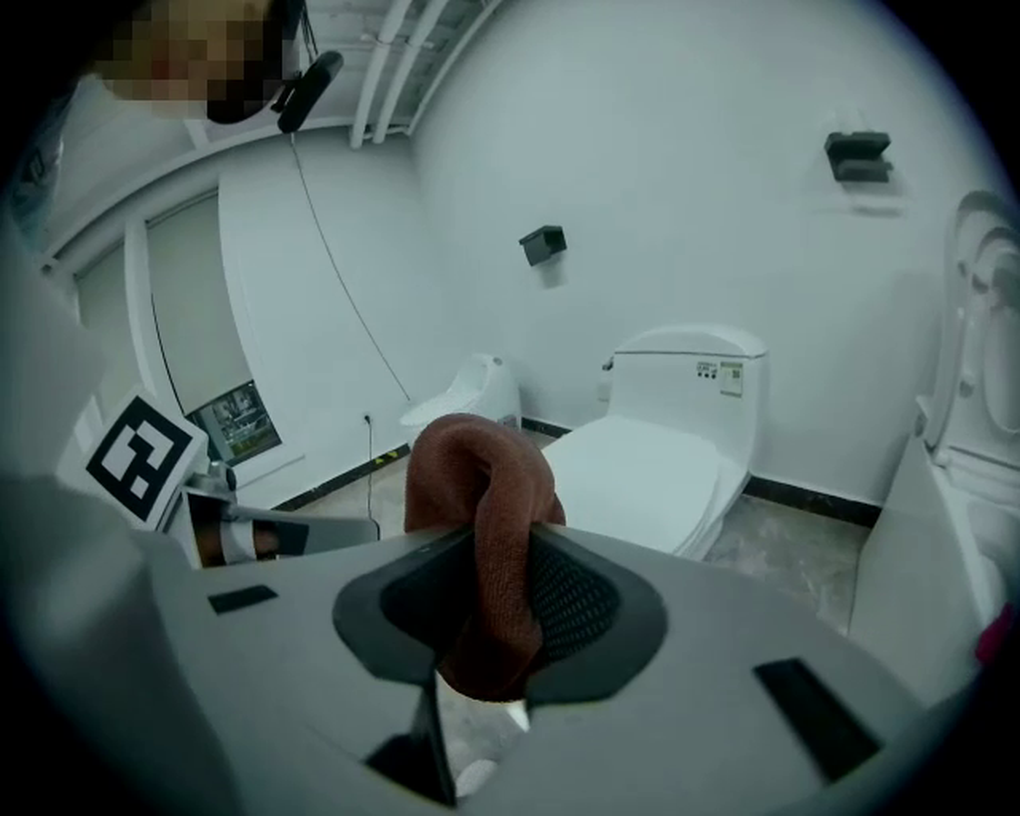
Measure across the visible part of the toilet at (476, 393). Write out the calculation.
Actual span ≈ 53.5 cm
Opposite edges: (423, 402), (517, 387)
Span in the image = √((517 − 423)² + (402 − 387)²) = 95 px
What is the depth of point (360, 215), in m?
1.39
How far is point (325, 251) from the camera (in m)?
1.32
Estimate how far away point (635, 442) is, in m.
0.48
